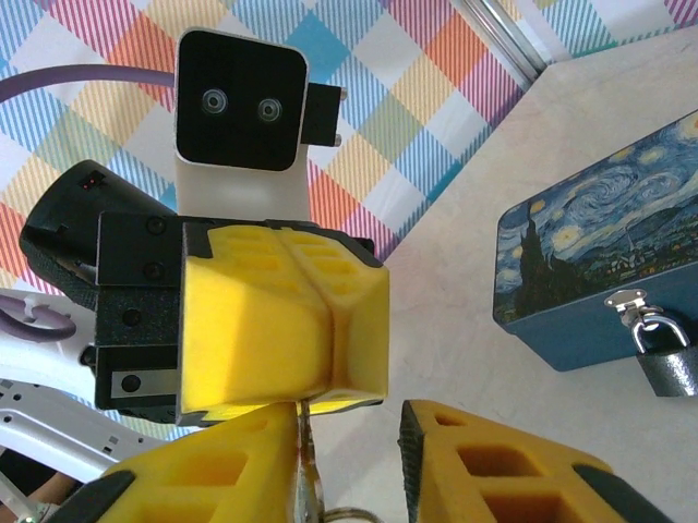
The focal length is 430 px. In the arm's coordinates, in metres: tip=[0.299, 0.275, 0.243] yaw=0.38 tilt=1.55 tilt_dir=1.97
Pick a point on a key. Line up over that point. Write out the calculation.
Key: pixel (304, 453)
Where the gripper would land: (350, 424)
Gap right in the picture ≈ -0.006 m
Gap up in the picture ≈ -0.009 m
Picture right, in the arm's axes = (cos(yaw), sin(yaw)) = (cos(0.38), sin(0.38)) = (0.929, 0.371)
Picture up, in the arm's axes = (-sin(yaw), cos(yaw)) = (-0.371, 0.929)
Move = gap right · picture right + gap up · picture up = -0.006 · (0.929, 0.371) + (-0.009) · (-0.371, 0.929) = (-0.002, -0.011) m
Target = tip + move = (0.299, 0.275) + (-0.002, -0.011) = (0.297, 0.264) m
Distance to move = √((-0.002)² + (-0.011)²) = 0.011 m
Lined up to begin with (within 0.02 m)? 0.011 < 0.02, so yes
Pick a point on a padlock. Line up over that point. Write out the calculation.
Padlock: pixel (665, 361)
Where the gripper would land: (350, 424)
Gap right in the picture ≈ 0.065 m
Gap up in the picture ≈ 0.129 m
Picture right, in the arm's axes = (cos(yaw), sin(yaw)) = (cos(0.38), sin(0.38)) = (0.929, 0.371)
Picture up, in the arm's axes = (-sin(yaw), cos(yaw)) = (-0.371, 0.929)
Move = gap right · picture right + gap up · picture up = 0.065 · (0.929, 0.371) + 0.129 · (-0.371, 0.929) = (0.013, 0.144) m
Target = tip + move = (0.299, 0.275) + (0.013, 0.144) = (0.312, 0.419) m
Distance to move = √(0.013² + 0.144²) = 0.145 m
Lined up to begin with (within 0.02 m)? 0.145 ≥ 0.02, so no
